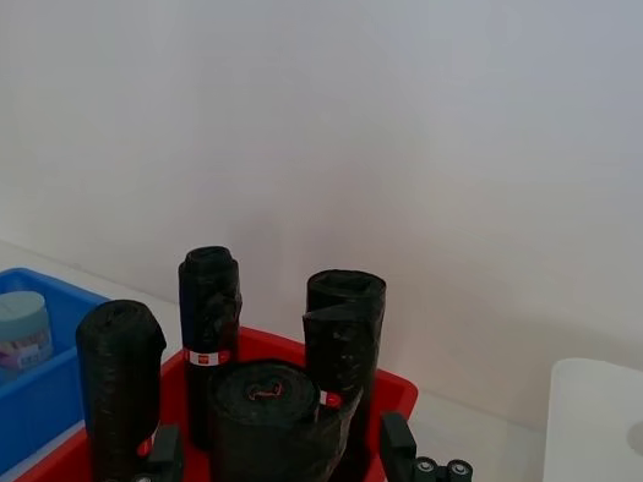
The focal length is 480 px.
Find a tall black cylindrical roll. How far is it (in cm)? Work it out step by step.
Location: (211, 297)
Endpoints: (184, 348), (237, 346)
Size in pixels = √((237 - 184)² + (348 - 346)²) = 53 px
True size ≈ 3.6 cm
Depth = focal length × true size / size in pixels = 480 × 3.6 / 53 = 32.6 cm
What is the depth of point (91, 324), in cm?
23.2
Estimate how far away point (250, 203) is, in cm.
47.6
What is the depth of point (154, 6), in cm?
44.5
